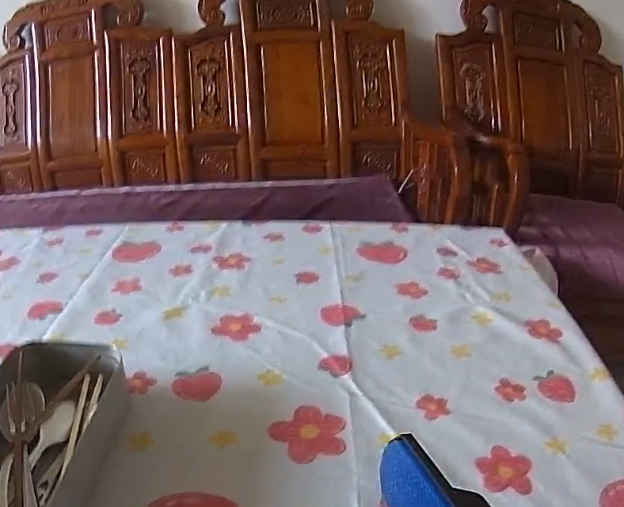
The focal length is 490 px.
(1) Judging by depth only, is point (299, 257) nearer to the viewer than point (476, 169)? Return a boolean.
Solution: True
(2) dist point (476, 169) to point (358, 247) (cm)? Round it.
Solution: About 49 cm.
(3) Point (80, 257) is how far from point (166, 206) (cm)? Round it.
Solution: About 55 cm.
